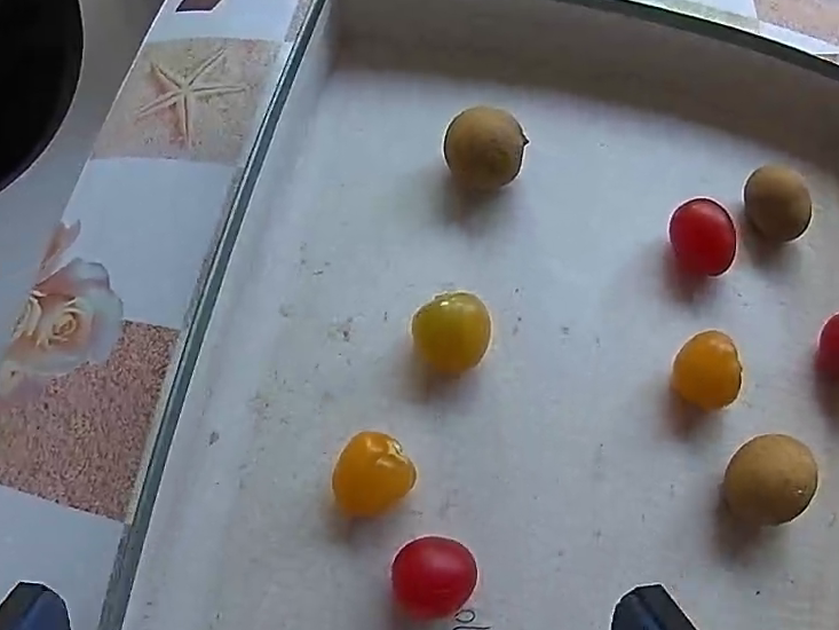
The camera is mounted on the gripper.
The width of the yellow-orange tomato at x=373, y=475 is 2.2 cm.
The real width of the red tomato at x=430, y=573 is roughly 2.1 cm.
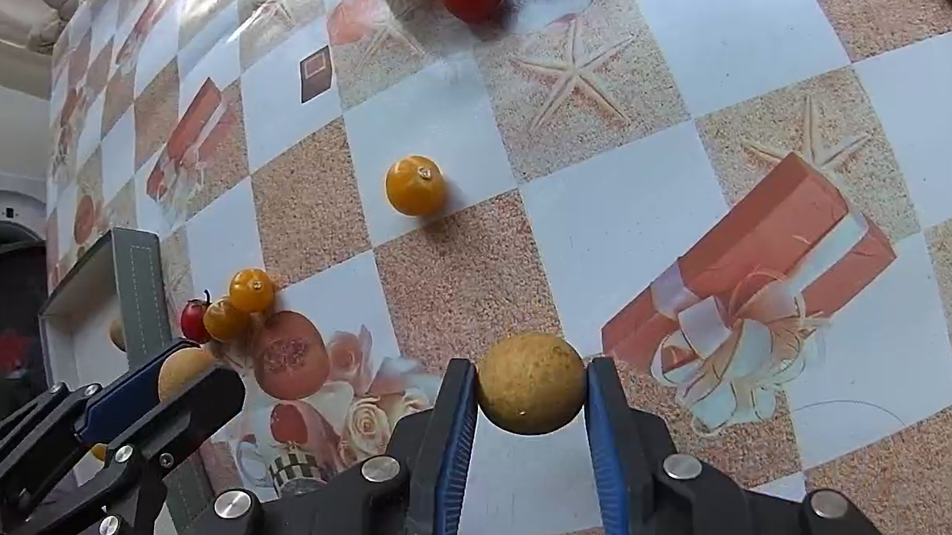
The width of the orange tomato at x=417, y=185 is 2.2 cm.
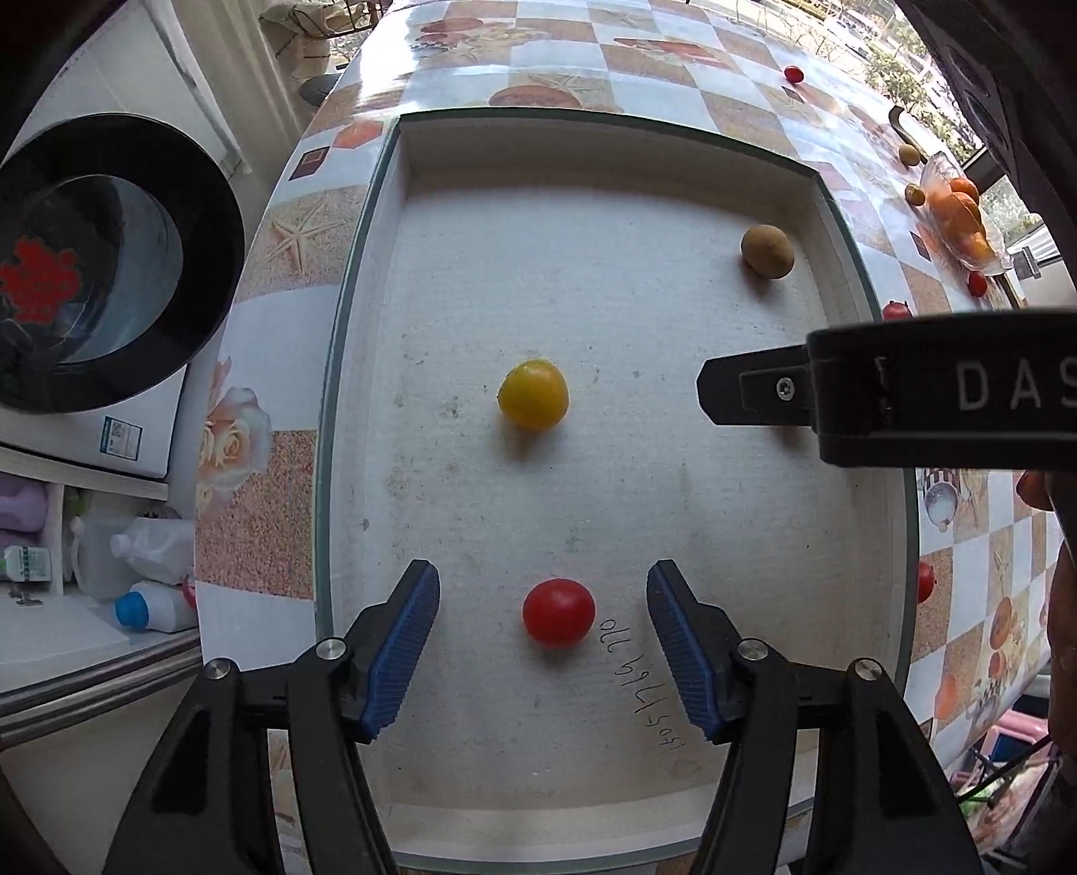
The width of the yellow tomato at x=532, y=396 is 2.1 cm.
